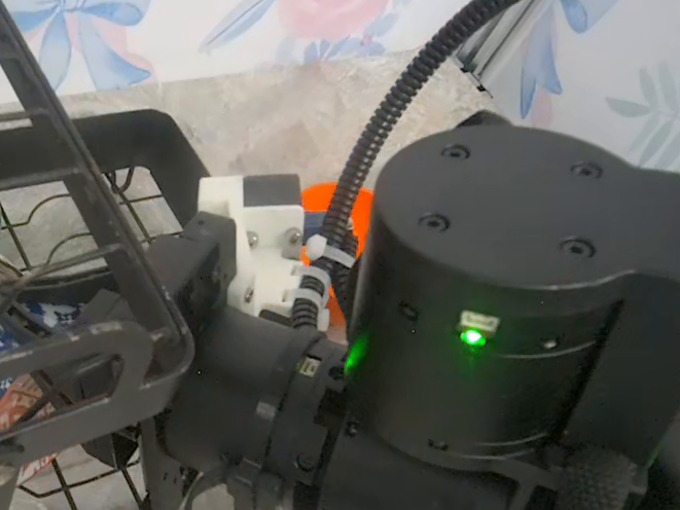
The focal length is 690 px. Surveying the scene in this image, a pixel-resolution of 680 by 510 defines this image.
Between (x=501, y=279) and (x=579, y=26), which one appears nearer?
(x=501, y=279)

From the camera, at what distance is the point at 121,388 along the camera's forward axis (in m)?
0.164

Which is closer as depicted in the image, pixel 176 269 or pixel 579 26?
pixel 176 269

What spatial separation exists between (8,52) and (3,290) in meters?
0.100

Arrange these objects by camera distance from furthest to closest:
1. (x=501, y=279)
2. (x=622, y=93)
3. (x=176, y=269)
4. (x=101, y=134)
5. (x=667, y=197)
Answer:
(x=622, y=93), (x=101, y=134), (x=176, y=269), (x=667, y=197), (x=501, y=279)

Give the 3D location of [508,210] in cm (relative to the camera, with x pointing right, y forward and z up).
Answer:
(3.3, 17.4, 0.8)

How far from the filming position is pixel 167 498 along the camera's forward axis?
25.2 centimetres

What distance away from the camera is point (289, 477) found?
220 millimetres

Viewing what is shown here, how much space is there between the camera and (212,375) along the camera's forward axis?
0.739 feet

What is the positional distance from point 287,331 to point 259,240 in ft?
0.214

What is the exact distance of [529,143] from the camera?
0.638 ft

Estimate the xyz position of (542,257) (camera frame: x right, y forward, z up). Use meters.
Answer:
(0.038, 0.164, -0.002)

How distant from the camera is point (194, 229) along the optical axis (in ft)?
0.812

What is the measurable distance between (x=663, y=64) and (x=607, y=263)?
0.704 m

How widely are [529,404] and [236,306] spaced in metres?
0.118

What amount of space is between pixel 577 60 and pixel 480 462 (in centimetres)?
74.4

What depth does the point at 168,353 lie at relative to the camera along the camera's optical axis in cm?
17.7

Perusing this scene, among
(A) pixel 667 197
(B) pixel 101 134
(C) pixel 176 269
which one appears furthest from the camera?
(B) pixel 101 134

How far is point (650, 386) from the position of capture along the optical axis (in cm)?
17.4

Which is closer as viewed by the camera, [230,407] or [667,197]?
[667,197]

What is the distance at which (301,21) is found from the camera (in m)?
0.721

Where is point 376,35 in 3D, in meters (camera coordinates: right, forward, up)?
(0.024, 0.806, 0.208)

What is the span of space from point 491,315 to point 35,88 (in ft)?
0.455
